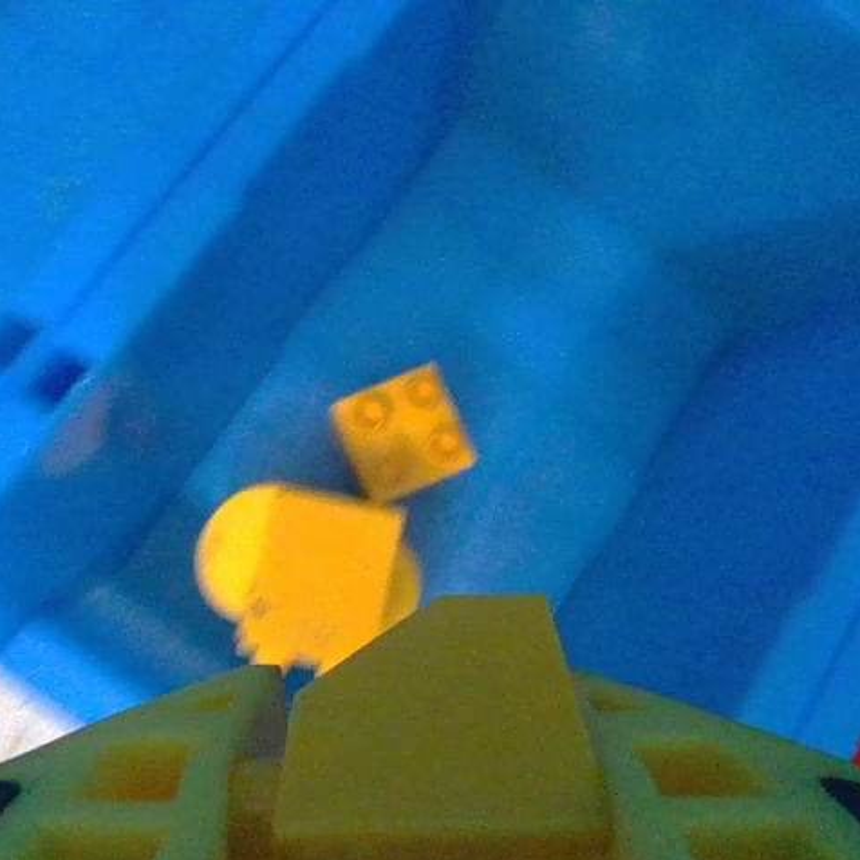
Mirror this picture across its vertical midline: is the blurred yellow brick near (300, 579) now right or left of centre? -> right
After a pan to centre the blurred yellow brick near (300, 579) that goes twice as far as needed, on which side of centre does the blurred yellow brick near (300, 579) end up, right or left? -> right
